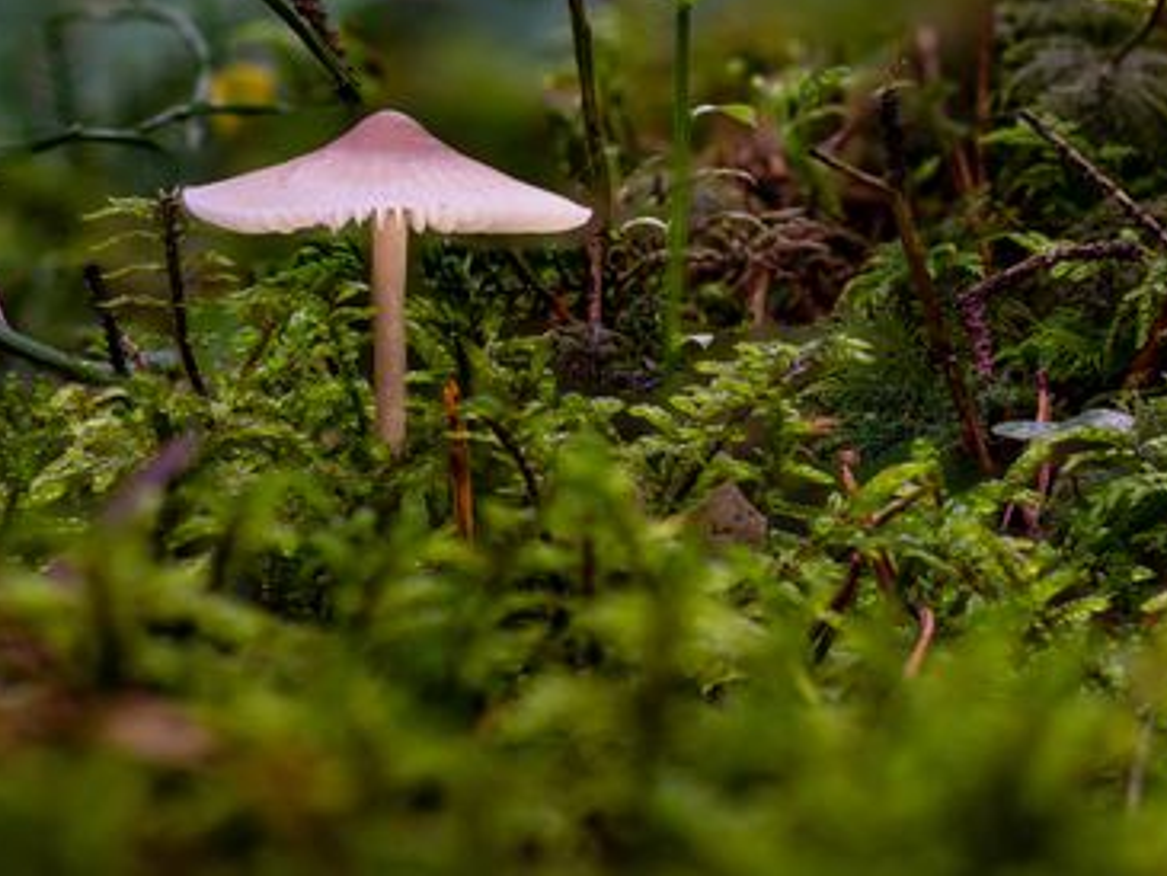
Tell me how far into the scene the mushroom cap sits, measured from the camera.
=> Depth: 6.2 inches.
Using depth, how far is the mushroom cap at [382, 190] from the mushroom stem at [388, 324]?
=> Somewhere around 0.4 inches.
Estimate depth: the dark brown branch at [925, 289].
=> 6.5 inches.
Say the depth of the mushroom stem at [388, 324].
=> Roughly 6.3 inches from the viewpoint.
Estimate the extra distance from the camera to pixel [1047, 183] compared with pixel [286, 327].
=> About 1.6 inches.
